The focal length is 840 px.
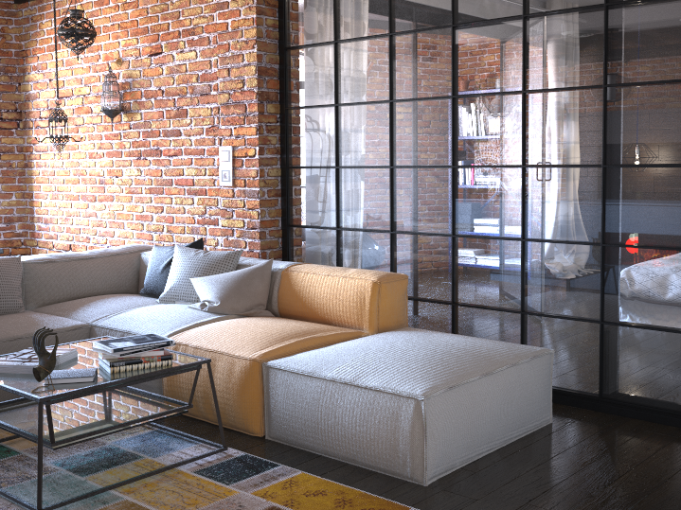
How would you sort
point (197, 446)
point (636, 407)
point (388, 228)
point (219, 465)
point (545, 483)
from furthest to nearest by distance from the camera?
point (388, 228) → point (636, 407) → point (197, 446) → point (219, 465) → point (545, 483)

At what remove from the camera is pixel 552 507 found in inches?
117

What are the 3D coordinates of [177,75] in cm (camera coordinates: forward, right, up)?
(573, -111, 123)

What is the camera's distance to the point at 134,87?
6062 millimetres

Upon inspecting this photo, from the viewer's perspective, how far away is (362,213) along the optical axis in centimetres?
498

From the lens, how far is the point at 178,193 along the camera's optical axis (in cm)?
582

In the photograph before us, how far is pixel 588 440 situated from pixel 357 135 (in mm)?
2223

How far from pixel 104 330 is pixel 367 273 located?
1427 mm

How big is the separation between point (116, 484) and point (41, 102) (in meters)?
4.64

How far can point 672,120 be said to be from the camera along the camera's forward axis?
372 centimetres

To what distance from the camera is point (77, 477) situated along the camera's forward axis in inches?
130

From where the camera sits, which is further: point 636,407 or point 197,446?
point 636,407

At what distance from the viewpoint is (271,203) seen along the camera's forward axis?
17.6 ft

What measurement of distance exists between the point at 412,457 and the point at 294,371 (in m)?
0.67

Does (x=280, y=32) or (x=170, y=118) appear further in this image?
(x=170, y=118)

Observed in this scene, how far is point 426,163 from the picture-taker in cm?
464

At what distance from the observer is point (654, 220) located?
3.81 meters

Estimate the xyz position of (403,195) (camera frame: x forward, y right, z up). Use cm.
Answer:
(476, 36, 34)

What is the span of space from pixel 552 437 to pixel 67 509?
2.02 metres

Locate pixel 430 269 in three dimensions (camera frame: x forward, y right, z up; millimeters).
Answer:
(4687, 503, -79)

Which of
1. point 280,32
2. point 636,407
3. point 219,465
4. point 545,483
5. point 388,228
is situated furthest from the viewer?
point 280,32

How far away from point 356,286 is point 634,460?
159cm

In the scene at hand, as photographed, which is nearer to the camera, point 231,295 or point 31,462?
point 31,462
